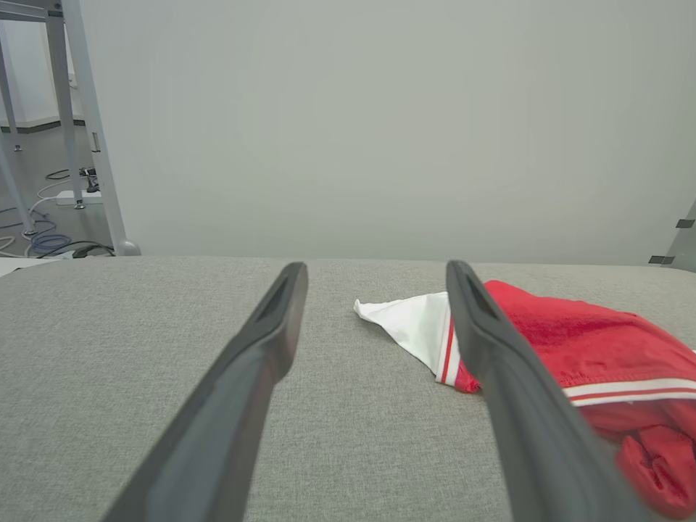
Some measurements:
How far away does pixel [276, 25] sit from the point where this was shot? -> Along the camera's viewing axis, pixel [276, 25] is 535 mm out.
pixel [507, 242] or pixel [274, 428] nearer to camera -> The nearer to the camera, of pixel [507, 242] and pixel [274, 428], is pixel [274, 428].
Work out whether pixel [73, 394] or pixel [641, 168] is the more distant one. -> Looking at pixel [73, 394] and pixel [641, 168], the one further back is pixel [641, 168].
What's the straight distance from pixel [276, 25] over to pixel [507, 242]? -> The distance of pixel [276, 25] from pixel [507, 242] is about 591 mm.
